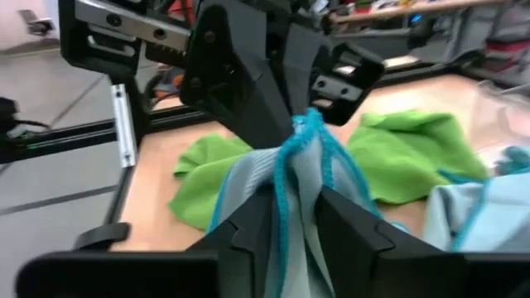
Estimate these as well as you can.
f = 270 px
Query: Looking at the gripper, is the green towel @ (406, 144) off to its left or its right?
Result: Right.
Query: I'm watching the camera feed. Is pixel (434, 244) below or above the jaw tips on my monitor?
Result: Below.
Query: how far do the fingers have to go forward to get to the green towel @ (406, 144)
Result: 0.232 m.
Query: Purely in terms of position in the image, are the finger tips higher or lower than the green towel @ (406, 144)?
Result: Lower.
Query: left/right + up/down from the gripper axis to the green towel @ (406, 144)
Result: Right: 0.171 m and down: 0.058 m.
